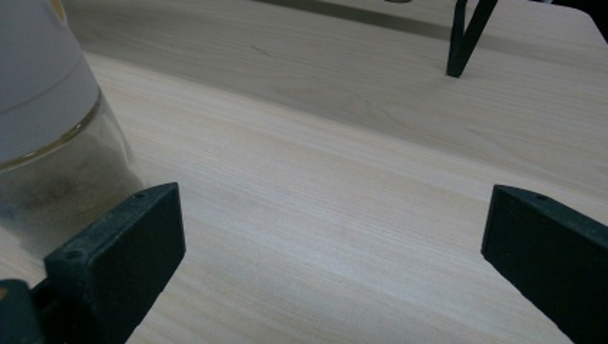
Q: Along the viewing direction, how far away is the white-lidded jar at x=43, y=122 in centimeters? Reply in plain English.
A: From the lens, the white-lidded jar at x=43, y=122 is about 8.1 cm away.
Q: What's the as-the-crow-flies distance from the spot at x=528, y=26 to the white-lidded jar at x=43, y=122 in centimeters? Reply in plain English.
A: The segment joining the spot at x=528, y=26 and the white-lidded jar at x=43, y=122 has a length of 45.0 cm.
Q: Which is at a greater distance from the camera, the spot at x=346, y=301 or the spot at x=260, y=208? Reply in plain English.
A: Checking the spot at x=346, y=301 against the spot at x=260, y=208, the farther from the camera turns out to be the spot at x=260, y=208.
